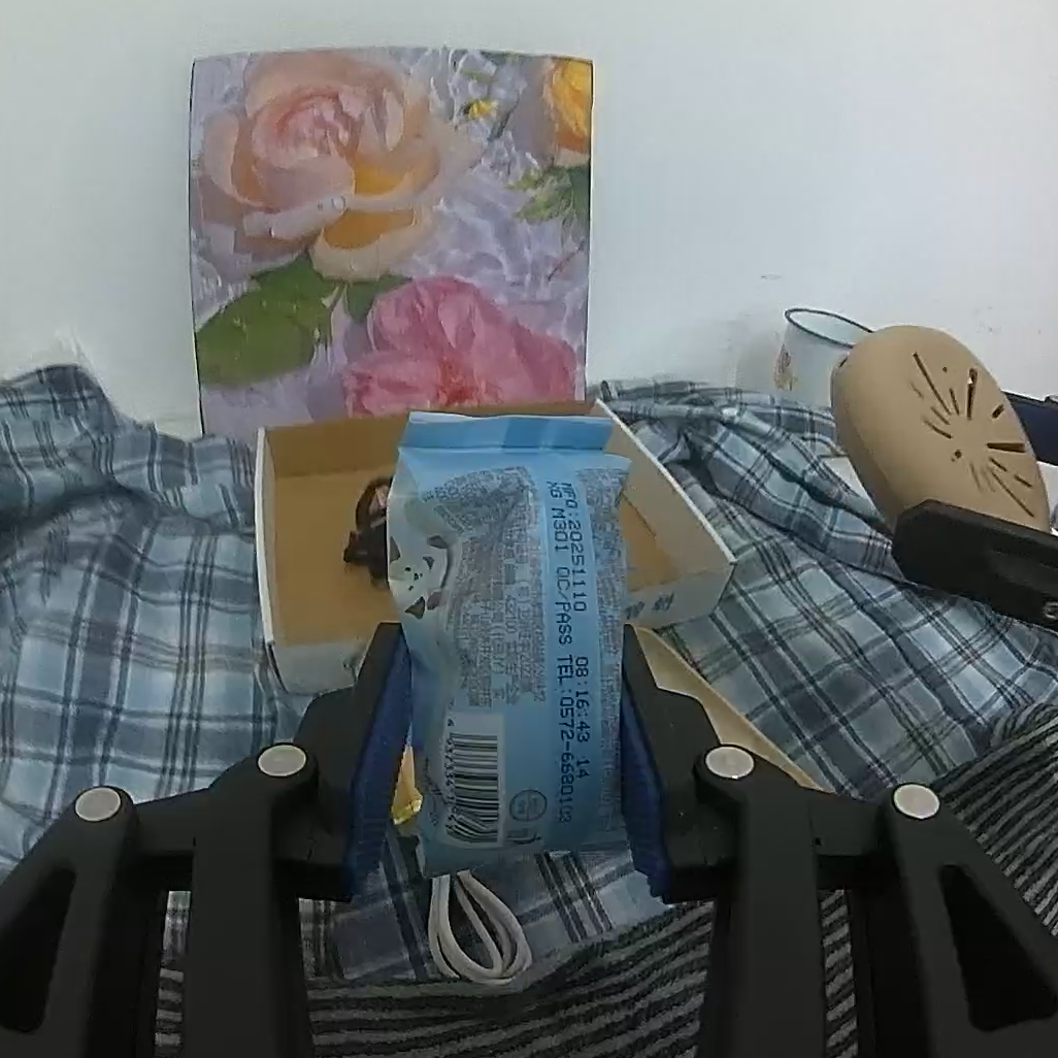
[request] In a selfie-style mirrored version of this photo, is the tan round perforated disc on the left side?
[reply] Yes
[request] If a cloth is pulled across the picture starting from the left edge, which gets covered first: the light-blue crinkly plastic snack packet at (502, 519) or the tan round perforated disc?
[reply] The light-blue crinkly plastic snack packet
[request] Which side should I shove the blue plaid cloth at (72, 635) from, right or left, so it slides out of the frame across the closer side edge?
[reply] Right
